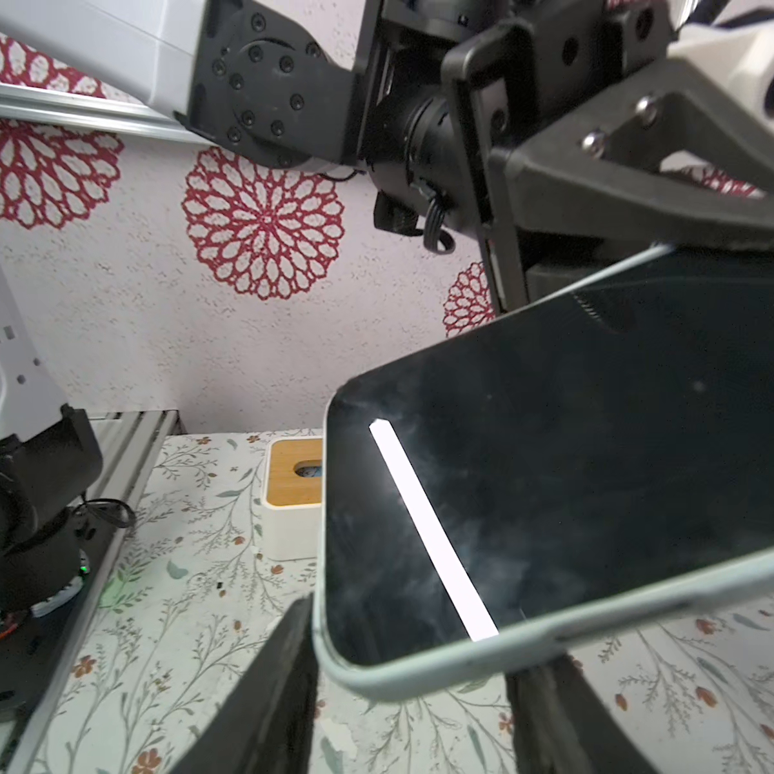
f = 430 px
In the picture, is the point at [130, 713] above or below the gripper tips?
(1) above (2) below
(2)
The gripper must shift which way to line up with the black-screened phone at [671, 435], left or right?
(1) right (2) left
(1)
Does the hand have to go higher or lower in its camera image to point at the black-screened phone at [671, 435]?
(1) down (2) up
(2)
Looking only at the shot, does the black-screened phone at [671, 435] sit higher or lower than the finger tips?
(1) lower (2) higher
(2)
